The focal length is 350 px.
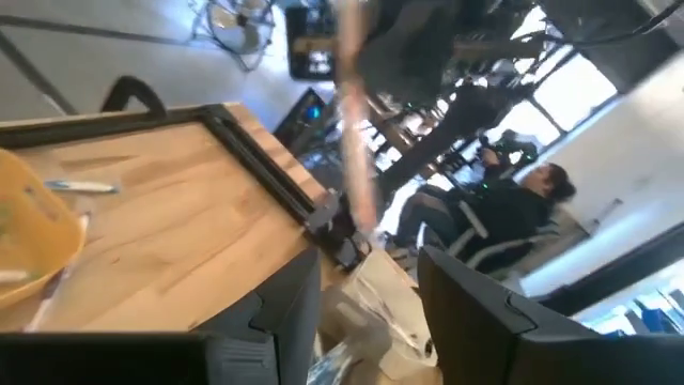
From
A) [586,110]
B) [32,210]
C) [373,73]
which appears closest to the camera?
[373,73]

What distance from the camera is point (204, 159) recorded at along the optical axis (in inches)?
25.28

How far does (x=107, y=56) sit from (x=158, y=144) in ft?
6.41

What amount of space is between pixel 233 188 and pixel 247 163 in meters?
0.09

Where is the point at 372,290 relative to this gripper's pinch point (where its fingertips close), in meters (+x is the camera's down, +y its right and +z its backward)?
(0.158, 0.043, -0.541)

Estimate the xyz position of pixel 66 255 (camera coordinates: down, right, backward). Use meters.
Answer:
(0.056, -0.262, -0.323)

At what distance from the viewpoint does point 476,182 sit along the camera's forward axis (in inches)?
91.43

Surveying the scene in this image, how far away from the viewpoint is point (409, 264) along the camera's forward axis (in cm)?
250.4

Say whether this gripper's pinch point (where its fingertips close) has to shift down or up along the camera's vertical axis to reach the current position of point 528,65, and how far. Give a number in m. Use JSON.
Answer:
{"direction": "up", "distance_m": 0.099}

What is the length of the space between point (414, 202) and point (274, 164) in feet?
5.83

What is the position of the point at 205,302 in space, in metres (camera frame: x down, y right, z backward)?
(0.140, -0.183, -0.455)

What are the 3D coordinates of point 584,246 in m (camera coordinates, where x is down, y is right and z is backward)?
(0.614, 2.912, -4.162)

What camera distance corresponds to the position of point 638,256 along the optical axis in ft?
1.78

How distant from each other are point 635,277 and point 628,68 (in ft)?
15.07

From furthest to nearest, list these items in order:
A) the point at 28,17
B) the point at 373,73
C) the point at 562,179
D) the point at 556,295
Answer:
the point at 562,179, the point at 28,17, the point at 556,295, the point at 373,73

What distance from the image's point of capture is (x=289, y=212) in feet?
2.33

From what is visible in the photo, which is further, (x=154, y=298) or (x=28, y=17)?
(x=28, y=17)

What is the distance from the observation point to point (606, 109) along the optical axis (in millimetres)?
3975

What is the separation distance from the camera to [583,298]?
1.910 ft

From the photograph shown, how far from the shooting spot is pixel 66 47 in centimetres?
184.4

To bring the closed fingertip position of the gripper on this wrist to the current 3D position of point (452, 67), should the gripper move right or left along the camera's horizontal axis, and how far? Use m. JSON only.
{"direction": "right", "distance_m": 0.059}

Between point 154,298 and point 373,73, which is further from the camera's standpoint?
point 154,298

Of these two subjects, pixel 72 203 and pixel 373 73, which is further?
pixel 72 203

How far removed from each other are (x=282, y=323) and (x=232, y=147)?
0.70 m

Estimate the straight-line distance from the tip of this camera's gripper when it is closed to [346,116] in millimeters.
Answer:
99

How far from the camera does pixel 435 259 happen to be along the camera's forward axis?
0.09 metres

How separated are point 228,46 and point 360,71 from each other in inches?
134.10
